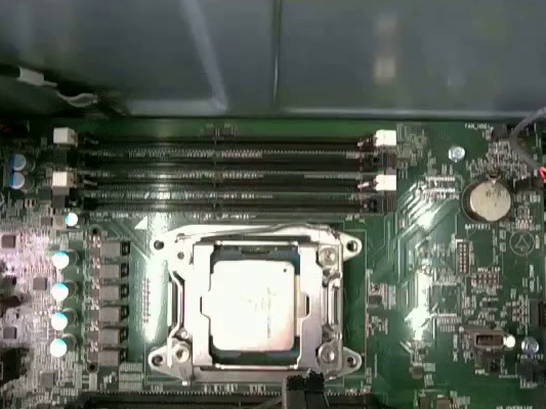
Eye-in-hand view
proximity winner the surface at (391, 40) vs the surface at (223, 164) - the surface at (391, 40)
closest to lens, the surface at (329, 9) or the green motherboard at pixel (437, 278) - the surface at (329, 9)
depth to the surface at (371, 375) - 0.19 meters
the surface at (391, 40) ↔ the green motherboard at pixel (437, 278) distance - 0.12 meters
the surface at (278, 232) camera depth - 0.20 meters
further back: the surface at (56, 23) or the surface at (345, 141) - the surface at (345, 141)
